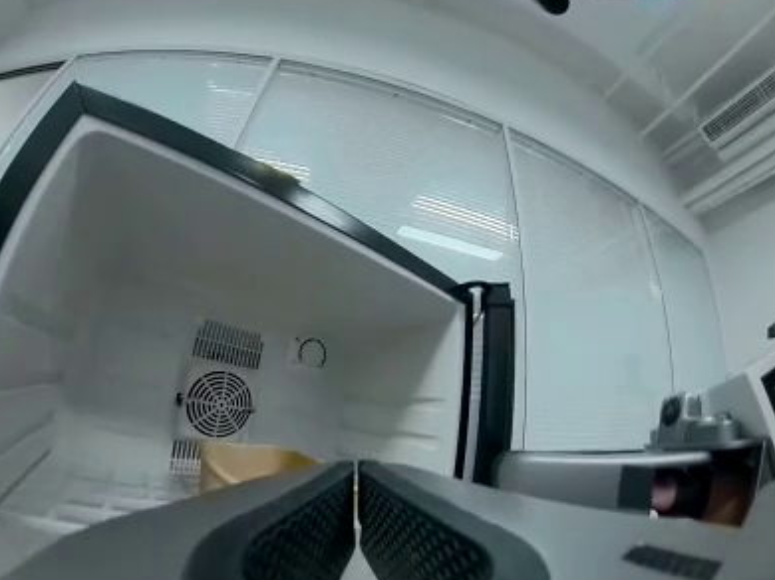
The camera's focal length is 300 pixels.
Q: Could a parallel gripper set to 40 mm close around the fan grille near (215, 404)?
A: no
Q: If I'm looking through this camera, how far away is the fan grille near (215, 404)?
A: approximately 13.2 in
